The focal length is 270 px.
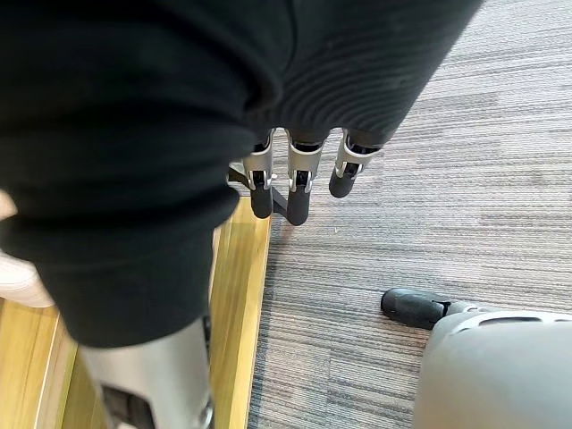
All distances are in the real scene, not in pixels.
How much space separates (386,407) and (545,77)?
69.0 cm

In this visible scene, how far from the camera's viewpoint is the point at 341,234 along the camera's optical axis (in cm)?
57.5

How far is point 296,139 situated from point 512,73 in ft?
2.17

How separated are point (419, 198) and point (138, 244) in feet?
1.90

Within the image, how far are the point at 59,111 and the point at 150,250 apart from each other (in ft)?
0.08

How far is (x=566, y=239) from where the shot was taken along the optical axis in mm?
444

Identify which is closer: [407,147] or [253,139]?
[253,139]

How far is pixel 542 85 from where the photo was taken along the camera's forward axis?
19.59 inches

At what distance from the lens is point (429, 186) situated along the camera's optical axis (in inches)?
21.00

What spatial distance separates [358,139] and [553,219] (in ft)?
1.86

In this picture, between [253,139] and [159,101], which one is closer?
[159,101]

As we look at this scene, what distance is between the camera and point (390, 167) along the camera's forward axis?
56.6 cm

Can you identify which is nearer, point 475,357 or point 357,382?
point 475,357

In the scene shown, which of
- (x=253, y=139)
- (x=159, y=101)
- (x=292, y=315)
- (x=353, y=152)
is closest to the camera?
(x=159, y=101)

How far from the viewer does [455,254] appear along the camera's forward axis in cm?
49.7

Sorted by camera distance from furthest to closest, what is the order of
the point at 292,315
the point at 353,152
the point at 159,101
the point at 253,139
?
the point at 292,315 → the point at 353,152 → the point at 253,139 → the point at 159,101

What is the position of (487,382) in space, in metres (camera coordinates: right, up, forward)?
(0.099, -0.075, 0.125)

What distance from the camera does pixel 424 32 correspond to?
0.05 m

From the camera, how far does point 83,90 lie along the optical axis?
0.03 m

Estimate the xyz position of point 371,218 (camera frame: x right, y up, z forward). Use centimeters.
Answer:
(19.4, 1.2, 56.0)

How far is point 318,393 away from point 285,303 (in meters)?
0.18

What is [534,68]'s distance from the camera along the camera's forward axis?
50.8 cm

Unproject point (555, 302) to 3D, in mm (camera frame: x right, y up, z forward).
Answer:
(459, -130, 433)
